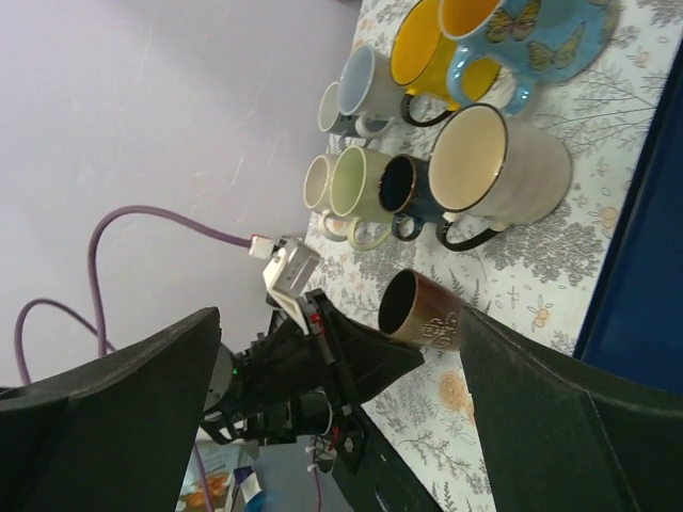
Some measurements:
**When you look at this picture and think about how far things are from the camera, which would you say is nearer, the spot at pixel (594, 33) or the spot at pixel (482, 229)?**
The spot at pixel (594, 33).

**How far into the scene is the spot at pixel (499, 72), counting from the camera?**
16.9 inches.

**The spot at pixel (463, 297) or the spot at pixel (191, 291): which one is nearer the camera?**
the spot at pixel (463, 297)

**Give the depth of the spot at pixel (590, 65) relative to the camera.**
I'd estimate 13.5 inches.

